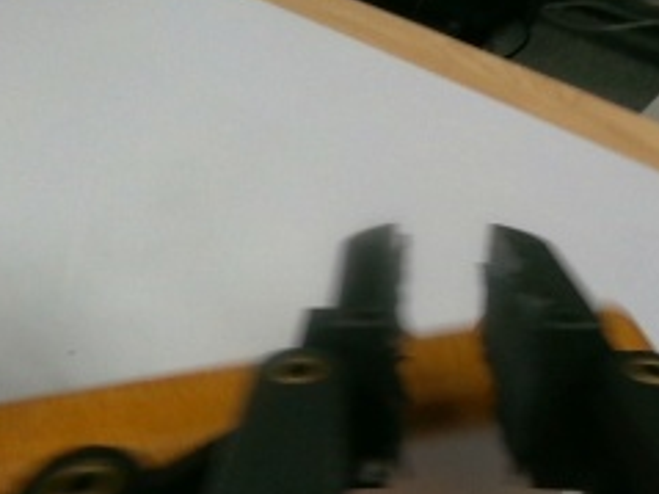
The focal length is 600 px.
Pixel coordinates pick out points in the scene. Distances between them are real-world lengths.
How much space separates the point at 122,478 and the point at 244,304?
9.48 inches

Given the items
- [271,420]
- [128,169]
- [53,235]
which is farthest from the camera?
[128,169]

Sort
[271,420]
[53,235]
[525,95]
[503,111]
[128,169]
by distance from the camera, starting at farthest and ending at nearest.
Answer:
1. [525,95]
2. [503,111]
3. [128,169]
4. [53,235]
5. [271,420]

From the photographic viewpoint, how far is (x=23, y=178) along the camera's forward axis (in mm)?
367

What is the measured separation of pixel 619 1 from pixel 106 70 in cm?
189.1

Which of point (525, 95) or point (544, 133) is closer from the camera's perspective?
point (544, 133)

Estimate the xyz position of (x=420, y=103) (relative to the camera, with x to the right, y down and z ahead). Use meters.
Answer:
(0.065, -0.101, 0.419)

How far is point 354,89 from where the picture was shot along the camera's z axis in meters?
0.432

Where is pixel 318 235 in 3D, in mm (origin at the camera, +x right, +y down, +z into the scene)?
(-5, -6, 331)

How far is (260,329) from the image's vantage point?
0.289 m

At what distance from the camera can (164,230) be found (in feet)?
1.102

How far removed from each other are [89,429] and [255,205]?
0.256 m

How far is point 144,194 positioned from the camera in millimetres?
356

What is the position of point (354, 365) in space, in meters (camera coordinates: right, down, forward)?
(0.003, 0.015, 0.077)

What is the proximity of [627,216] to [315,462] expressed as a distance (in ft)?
1.098

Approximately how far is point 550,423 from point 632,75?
1756 mm

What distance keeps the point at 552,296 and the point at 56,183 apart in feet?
1.134

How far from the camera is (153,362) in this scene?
0.912ft

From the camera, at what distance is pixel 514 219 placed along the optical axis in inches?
13.27

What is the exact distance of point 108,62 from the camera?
0.459 m

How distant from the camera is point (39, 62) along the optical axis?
0.459 m

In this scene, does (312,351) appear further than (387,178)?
No

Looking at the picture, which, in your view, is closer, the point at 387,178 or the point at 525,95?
the point at 387,178
